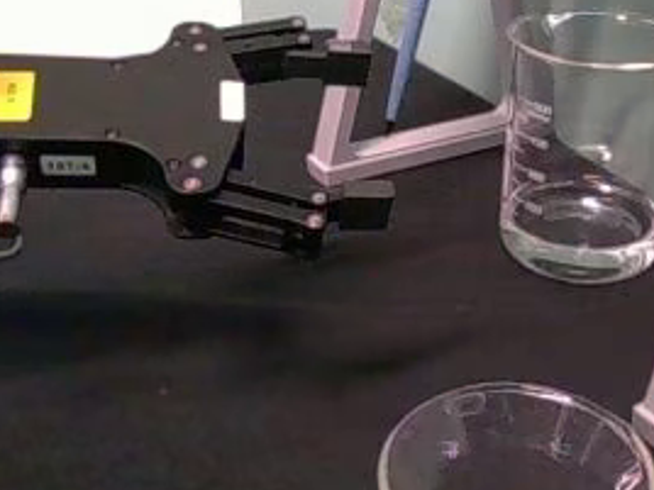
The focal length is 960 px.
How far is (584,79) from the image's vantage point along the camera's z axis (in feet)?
1.361

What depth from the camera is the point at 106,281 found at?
19.00 inches

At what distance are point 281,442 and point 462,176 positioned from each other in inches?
9.98

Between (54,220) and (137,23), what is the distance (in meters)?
0.564

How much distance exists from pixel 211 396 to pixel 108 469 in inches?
2.06

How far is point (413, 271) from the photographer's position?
1.581 feet

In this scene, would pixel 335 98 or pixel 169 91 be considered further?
pixel 335 98

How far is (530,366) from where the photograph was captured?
410mm

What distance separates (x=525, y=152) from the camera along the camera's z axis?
45.2 centimetres

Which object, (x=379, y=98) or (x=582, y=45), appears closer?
(x=582, y=45)

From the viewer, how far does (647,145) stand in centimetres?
43.4

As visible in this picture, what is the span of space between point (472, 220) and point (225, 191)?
23.0 centimetres

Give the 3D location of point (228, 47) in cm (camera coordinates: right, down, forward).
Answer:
(-3.6, -7.5, 37.1)

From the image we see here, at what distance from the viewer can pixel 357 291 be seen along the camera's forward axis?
1.532ft

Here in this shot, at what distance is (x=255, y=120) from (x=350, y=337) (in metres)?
0.265

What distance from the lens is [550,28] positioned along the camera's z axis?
1.586 feet

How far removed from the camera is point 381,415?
38.6cm

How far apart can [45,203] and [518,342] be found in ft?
0.918

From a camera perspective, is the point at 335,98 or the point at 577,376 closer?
the point at 577,376

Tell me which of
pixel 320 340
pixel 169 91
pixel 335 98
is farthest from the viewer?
pixel 335 98

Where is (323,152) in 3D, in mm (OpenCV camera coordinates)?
(-1, -54, 566)

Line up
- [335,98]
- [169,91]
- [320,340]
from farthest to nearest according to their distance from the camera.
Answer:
[335,98]
[320,340]
[169,91]

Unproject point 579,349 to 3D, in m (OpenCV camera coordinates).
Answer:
(0.113, 0.047, 0.420)
